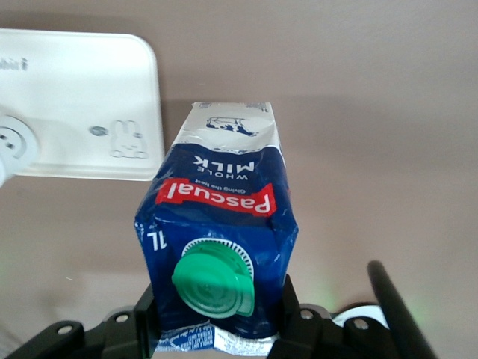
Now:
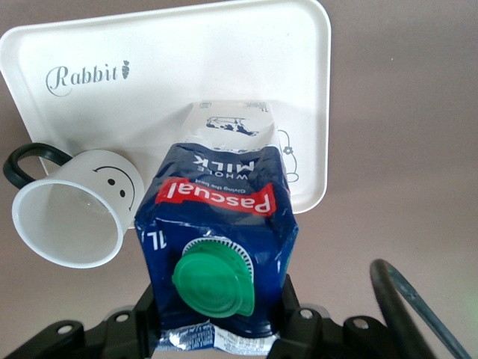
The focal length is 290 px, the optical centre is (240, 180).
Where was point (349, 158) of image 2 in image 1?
hidden
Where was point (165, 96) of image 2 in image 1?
[52, 89]
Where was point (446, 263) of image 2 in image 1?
hidden
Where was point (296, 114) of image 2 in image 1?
[140, 114]
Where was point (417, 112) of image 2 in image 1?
hidden
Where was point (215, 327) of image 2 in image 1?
moved
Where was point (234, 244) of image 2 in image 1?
moved
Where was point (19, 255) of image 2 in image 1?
out of view
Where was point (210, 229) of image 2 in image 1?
moved
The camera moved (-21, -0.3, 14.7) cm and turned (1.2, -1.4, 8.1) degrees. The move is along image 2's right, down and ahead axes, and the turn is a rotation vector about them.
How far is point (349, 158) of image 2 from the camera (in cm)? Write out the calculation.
In image 1: hidden, so can't triangulate
Depth ≈ 32.0 cm
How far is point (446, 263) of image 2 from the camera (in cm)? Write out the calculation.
In image 1: hidden, so can't triangulate
Depth ≈ 38.8 cm
